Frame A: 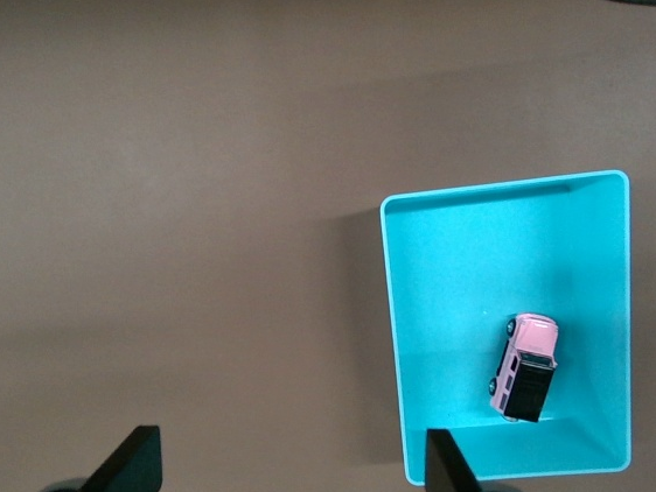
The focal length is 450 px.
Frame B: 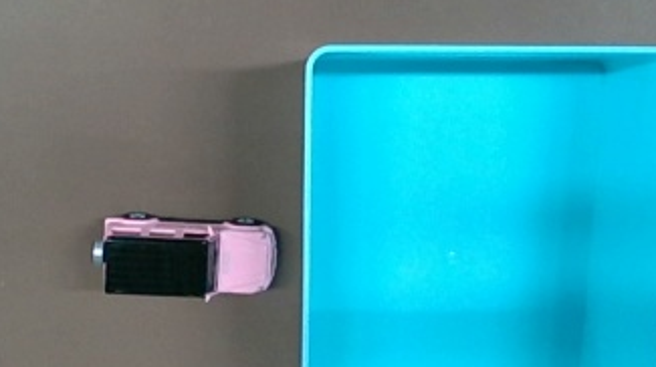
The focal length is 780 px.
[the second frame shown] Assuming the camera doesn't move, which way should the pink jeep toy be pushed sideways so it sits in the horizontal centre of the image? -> right
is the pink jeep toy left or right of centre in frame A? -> right
